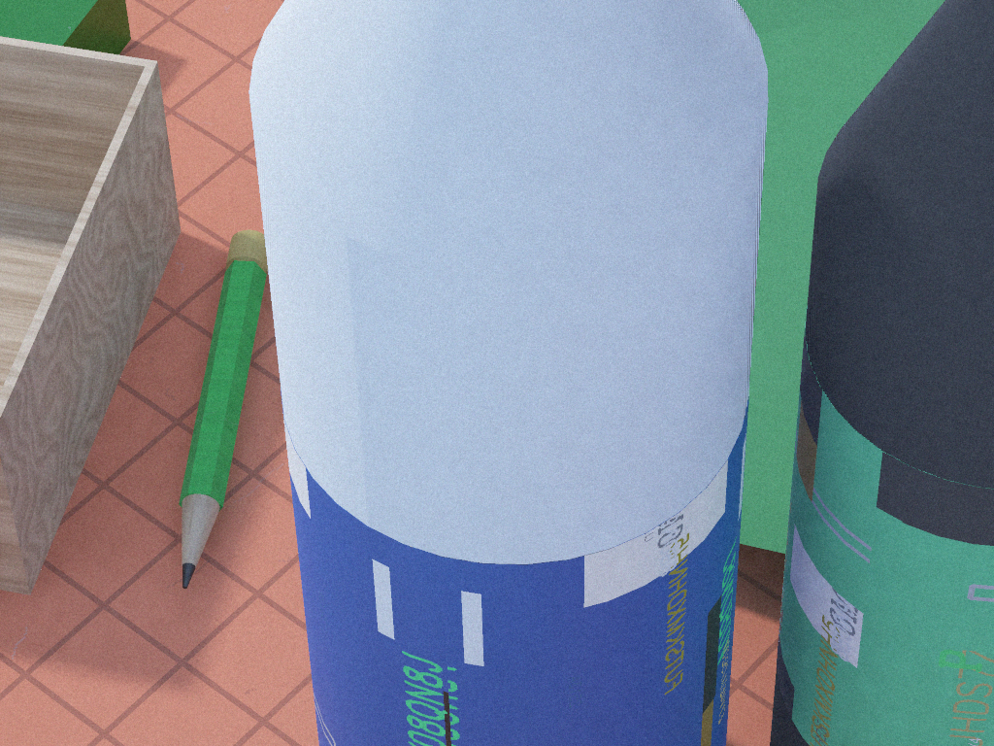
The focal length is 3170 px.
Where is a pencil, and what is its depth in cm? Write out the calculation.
Position in the image: (221, 394)
Endpoints: (198, 405), (240, 413)
Apparent span = √((240 - 198)² + (413 - 405)²) = 43 px
Real span ≈ 1.1 cm
Distance from the camera = focal length · real span / apparent span = 3170 · 1.1 / 43 = 81.1 cm
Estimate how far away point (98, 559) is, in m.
0.765
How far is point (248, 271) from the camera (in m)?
0.811
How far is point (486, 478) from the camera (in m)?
0.550
